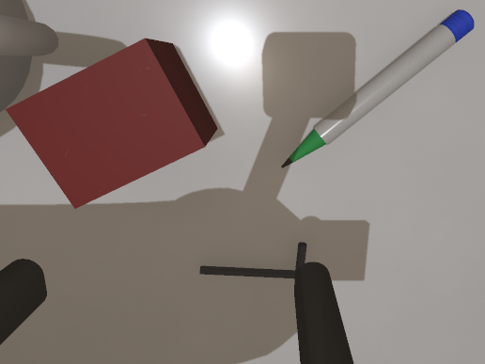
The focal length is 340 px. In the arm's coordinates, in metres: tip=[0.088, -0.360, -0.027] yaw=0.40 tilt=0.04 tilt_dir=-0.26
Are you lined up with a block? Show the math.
Block: pixel (116, 120)
Spot straight below the gripper: (196, 223)
Error right in the picture: about -0.019 m
Error up in the picture: about 0.057 m
Picture right, in the arm's axes = (cos(yaw), sin(yaw)) = (cos(0.40), sin(0.40)) = (0.921, 0.389)
Picture up, in the arm's axes = (-sin(yaw), cos(yaw)) = (-0.389, 0.921)
Move = error right * picture right + error up * picture up = -0.019 * (0.921, 0.389) + 0.057 * (-0.389, 0.921) = (-0.040, 0.045) m
Goal = tip + move = (0.088, -0.360) + (-0.040, 0.045) = (0.048, -0.315) m
Distance to move = sqrt((-0.040)^2 + 0.045^2) = 0.060 m
Lined up (within 0.02 m)? 0.060 >= 0.02, so no
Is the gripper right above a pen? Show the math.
Pen: pixel (385, 83)
Spot straight below the gripper: (196, 223)
Error right in the picture: about 0.085 m
Error up in the picture: about 0.070 m
Picture right, in the arm's axes = (cos(yaw), sin(yaw)) = (cos(0.40), sin(0.40)) = (0.921, 0.389)
Picture up, in the arm's axes = (-sin(yaw), cos(yaw)) = (-0.389, 0.921)
Move = error right * picture right + error up * picture up = 0.085 * (0.921, 0.389) + 0.070 * (-0.389, 0.921) = (0.051, 0.098) m
Goal = tip + move = (0.088, -0.360) + (0.051, 0.098) = (0.139, -0.262) m
Distance to move = sqrt(0.051^2 + 0.098^2) = 0.110 m
Lined up (within 0.02 m)? 0.110 >= 0.02, so no
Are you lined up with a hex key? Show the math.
Hex key: pixel (258, 271)
Spot straight below the gripper: (196, 223)
Error right in the picture: about 0.032 m
Error up in the picture: about -0.025 m
Picture right, in the arm's axes = (cos(yaw), sin(yaw)) = (cos(0.40), sin(0.40)) = (0.921, 0.389)
Picture up, in the arm's axes = (-sin(yaw), cos(yaw)) = (-0.389, 0.921)
Move = error right * picture right + error up * picture up = 0.032 * (0.921, 0.389) + (-0.025) * (-0.389, 0.921) = (0.039, -0.011) m
Goal = tip + move = (0.088, -0.360) + (0.039, -0.011) = (0.127, -0.371) m
Distance to move = sqrt(0.039^2 + (-0.011)^2) = 0.041 m
Lined up (within 0.02 m)? 0.041 >= 0.02, so no
